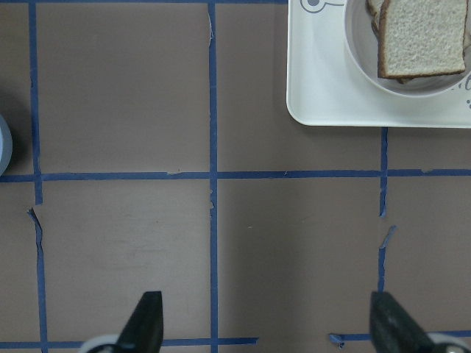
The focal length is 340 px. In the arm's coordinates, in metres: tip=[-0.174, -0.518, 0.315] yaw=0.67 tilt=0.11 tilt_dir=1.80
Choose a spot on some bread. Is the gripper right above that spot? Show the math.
Bread: pixel (420, 36)
Spot straight below the gripper: (237, 216)
Offset right in the image ≈ 0.241 m
Offset up in the image ≈ 0.234 m
Image right, in the arm's axes = (cos(yaw), sin(yaw)) = (cos(0.67), sin(0.67)) = (0.784, 0.621)
Image up, in the arm's axes = (-sin(yaw), cos(yaw)) = (-0.621, 0.784)
Move = offset right * image right + offset up * image up = 0.241 * (0.784, 0.621) + 0.234 * (-0.621, 0.784) = (0.044, 0.333) m
Target = tip + move = (-0.174, -0.518) + (0.044, 0.333) = (-0.130, -0.185) m
Length of the move = sqrt(0.044^2 + 0.333^2) = 0.336 m
Lined up (within 0.02 m)? 0.336 >= 0.02, so no
